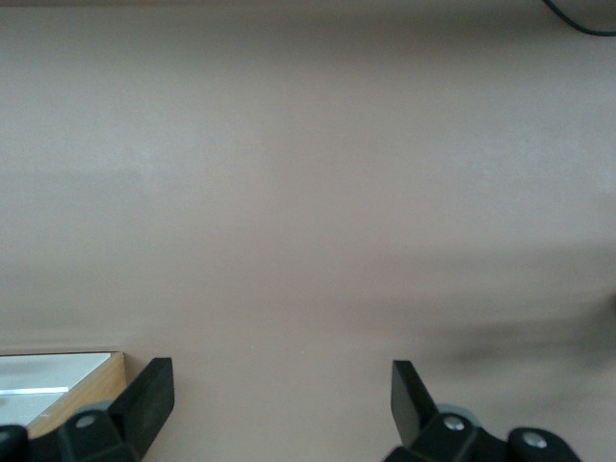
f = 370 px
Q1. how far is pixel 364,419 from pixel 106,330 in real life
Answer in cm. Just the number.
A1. 41.7

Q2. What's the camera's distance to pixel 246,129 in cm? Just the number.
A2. 52.9

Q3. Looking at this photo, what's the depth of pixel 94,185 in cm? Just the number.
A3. 53.5

